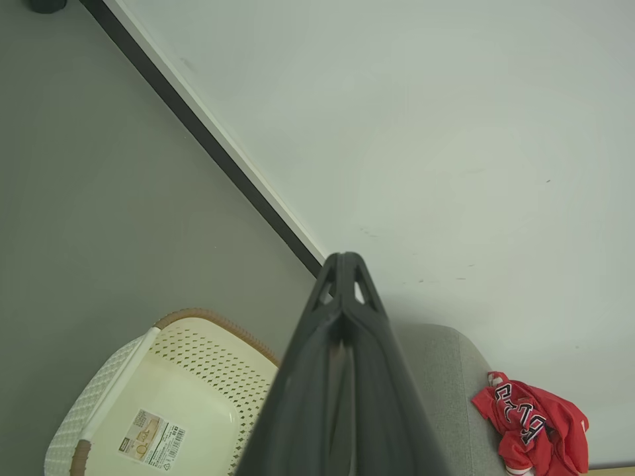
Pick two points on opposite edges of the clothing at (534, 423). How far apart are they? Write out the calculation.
Real size ≈ 17.7 cm
Opposite edges: (491, 423), (588, 423)
Size in pixels = 588 − 491 = 97 px
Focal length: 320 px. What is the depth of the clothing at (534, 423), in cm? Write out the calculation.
Depth = focal length × real size ÷ size in pixels = 320 × 17.7 ÷ 97 = 58.4 cm
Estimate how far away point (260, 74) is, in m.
0.565
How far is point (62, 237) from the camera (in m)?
0.414
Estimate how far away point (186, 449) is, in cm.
47.6
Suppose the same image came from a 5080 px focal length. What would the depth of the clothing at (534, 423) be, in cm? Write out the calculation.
Depth = focal length × real size ÷ size in pixels = 5080 × 17.7 ÷ 97 = 927.0 cm
